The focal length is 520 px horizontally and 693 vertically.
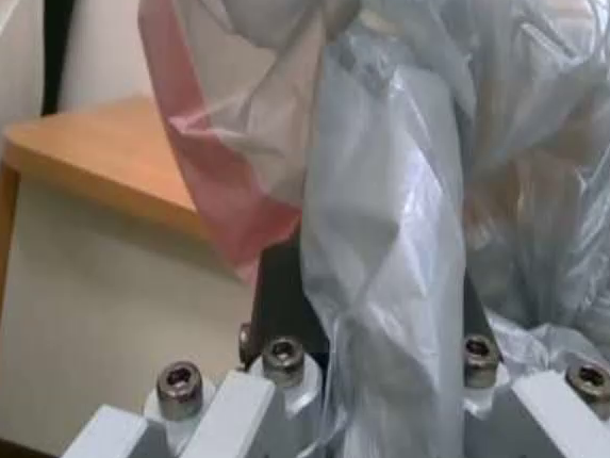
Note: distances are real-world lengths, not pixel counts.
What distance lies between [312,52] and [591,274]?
0.265 feet

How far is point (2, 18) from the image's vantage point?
403 mm

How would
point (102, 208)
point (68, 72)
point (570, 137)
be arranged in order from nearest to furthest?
point (570, 137), point (102, 208), point (68, 72)

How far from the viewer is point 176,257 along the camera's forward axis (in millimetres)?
336

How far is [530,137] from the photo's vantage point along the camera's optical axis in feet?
0.393

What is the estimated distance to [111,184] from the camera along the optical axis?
30.7cm

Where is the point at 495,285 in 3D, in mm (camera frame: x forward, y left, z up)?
(136, -50, -11)

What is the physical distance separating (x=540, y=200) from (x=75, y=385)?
0.324 m

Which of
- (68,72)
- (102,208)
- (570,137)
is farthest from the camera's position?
(68,72)

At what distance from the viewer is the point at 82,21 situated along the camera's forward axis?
62.3cm

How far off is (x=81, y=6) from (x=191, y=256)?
40.3 cm

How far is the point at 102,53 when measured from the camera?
63.3 centimetres

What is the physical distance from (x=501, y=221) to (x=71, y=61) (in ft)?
2.028

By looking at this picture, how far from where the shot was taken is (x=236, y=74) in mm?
128

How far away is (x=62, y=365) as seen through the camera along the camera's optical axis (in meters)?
0.353

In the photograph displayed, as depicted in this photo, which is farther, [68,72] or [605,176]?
[68,72]

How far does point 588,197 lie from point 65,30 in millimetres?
626

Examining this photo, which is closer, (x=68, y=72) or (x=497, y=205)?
(x=497, y=205)

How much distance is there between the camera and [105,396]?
35.7 cm

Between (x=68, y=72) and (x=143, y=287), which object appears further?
(x=68, y=72)

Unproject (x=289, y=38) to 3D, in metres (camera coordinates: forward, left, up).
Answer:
(0.119, 0.004, 0.032)

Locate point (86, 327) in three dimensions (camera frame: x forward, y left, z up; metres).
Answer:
(0.347, 0.145, -0.049)

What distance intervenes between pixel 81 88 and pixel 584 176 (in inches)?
24.76
